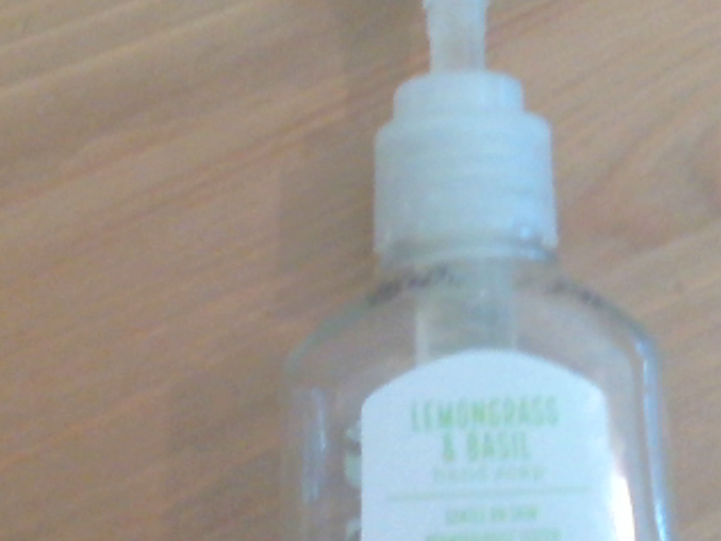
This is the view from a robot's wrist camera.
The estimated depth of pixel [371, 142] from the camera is 23 cm.
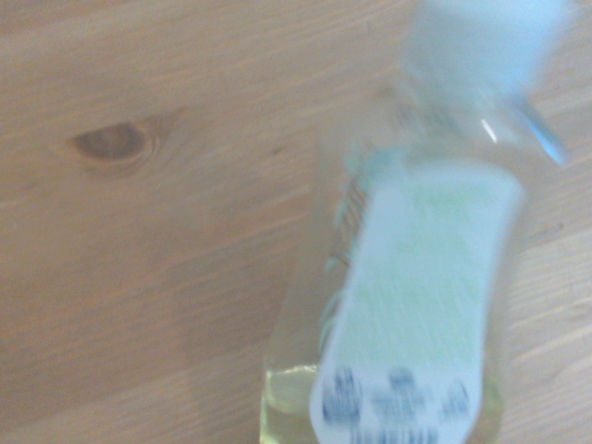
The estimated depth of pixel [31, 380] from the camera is 20 cm.
